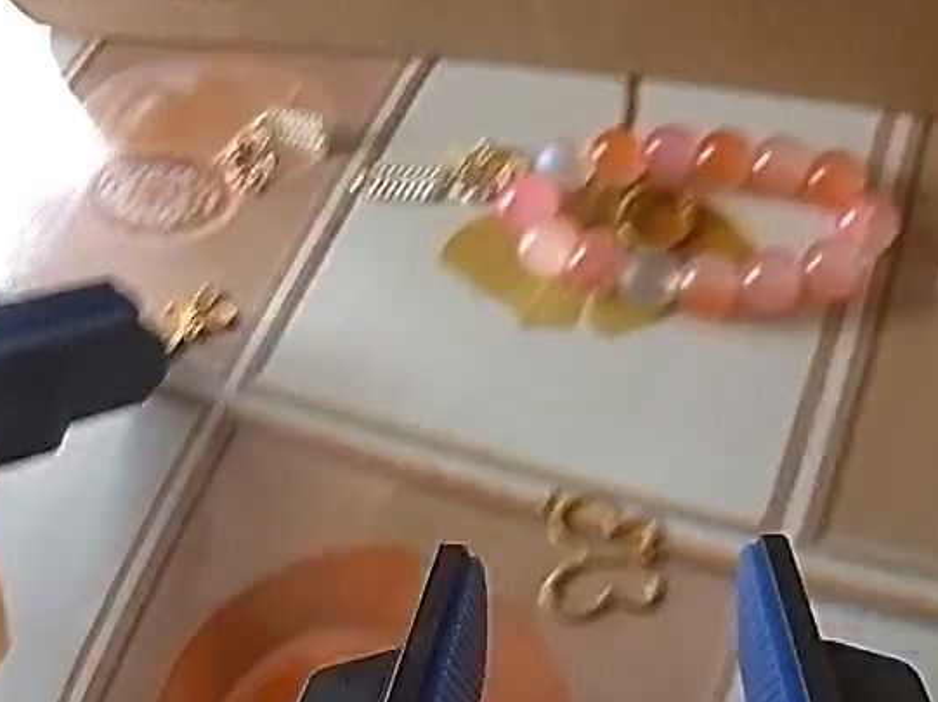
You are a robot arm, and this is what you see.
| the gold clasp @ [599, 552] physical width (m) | 0.017 |
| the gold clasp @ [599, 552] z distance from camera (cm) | 17.1 |
